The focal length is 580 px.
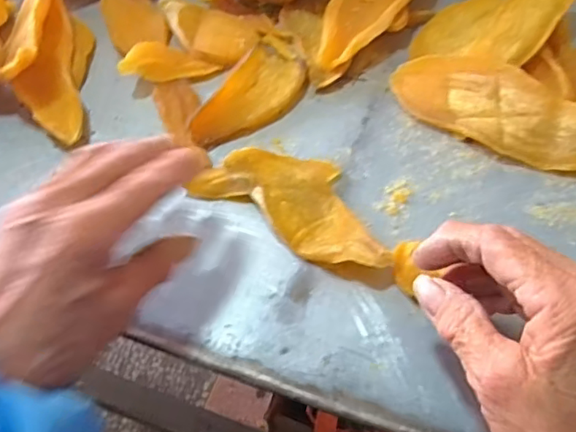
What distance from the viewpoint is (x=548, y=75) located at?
0.389 meters

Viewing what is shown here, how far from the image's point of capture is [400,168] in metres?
0.368

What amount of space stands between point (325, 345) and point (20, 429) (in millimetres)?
143

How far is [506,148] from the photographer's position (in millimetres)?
364

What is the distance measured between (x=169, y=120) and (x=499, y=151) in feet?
0.715

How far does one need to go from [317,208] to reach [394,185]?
54mm

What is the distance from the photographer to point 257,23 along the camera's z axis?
0.449 meters

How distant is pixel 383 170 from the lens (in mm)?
368

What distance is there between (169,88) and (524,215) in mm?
250

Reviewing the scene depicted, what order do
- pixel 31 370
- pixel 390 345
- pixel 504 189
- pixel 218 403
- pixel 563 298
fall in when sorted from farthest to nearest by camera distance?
pixel 218 403
pixel 504 189
pixel 390 345
pixel 31 370
pixel 563 298

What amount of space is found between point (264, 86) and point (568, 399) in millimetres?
270

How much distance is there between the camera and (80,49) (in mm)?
439

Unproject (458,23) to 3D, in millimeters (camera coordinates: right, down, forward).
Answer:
(128, -144, 427)

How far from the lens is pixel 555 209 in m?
0.347

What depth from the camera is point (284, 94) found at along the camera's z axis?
400mm

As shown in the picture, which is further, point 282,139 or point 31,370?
point 282,139

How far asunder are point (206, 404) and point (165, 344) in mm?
777

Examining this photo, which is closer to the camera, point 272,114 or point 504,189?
point 504,189

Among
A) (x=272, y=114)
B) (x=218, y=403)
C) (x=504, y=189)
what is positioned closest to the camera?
(x=504, y=189)

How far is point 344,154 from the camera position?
0.375 m

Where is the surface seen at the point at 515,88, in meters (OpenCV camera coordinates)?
(0.148, -0.083, 0.372)

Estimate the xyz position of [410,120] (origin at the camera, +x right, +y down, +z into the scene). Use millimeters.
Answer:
(83, -65, 391)

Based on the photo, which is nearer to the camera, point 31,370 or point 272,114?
point 31,370
